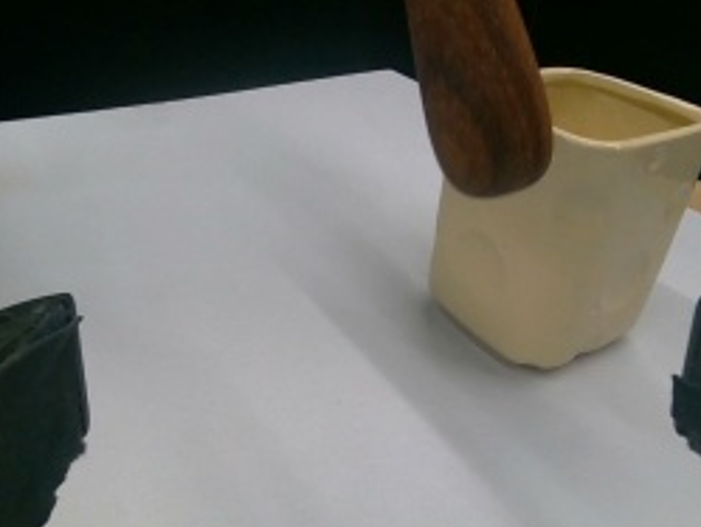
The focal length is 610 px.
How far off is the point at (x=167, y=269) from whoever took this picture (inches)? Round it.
13
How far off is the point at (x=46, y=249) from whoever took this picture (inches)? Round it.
13
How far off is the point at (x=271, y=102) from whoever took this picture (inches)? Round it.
22
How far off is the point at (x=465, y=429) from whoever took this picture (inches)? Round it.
10
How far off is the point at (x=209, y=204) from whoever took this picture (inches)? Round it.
15
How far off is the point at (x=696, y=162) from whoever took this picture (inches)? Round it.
10
